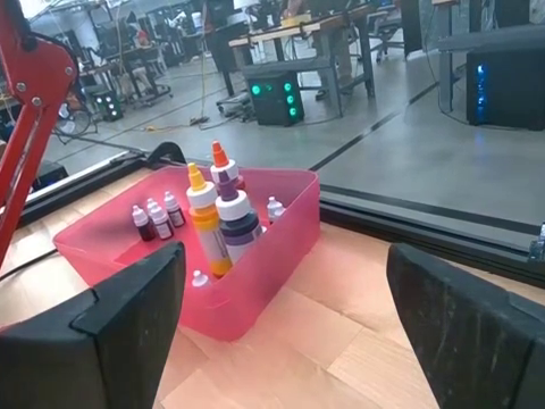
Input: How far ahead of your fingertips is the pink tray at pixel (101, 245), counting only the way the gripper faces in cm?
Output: 30.8 cm
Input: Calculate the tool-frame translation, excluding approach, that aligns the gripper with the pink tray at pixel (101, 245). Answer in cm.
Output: left by 20.2 cm; down by 14.9 cm
